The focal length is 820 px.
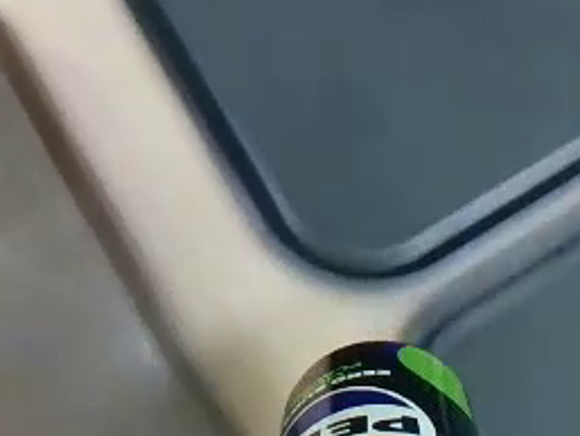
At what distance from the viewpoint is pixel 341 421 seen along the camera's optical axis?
151 millimetres

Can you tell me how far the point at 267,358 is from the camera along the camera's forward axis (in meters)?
0.361

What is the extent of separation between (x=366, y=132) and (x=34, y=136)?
0.149m

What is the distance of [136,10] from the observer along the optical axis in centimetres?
35.7

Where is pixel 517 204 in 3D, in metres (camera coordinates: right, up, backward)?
(0.102, 0.007, -0.358)

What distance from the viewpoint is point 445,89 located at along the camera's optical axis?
0.358 meters

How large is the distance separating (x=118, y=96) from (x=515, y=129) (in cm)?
17.8

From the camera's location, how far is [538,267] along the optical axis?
35.8cm

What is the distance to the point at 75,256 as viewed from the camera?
35.9 cm

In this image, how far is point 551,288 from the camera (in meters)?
0.358

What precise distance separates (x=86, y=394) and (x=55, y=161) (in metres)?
0.106

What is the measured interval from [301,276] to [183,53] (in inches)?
4.42

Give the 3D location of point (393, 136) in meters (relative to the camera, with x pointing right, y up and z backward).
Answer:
(0.045, 0.036, -0.358)

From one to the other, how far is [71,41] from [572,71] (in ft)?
0.749

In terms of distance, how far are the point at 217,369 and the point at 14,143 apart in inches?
5.45

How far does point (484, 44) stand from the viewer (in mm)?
358

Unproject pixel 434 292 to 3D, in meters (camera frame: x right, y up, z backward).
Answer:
(0.064, -0.033, -0.358)

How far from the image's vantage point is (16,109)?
1.179 feet
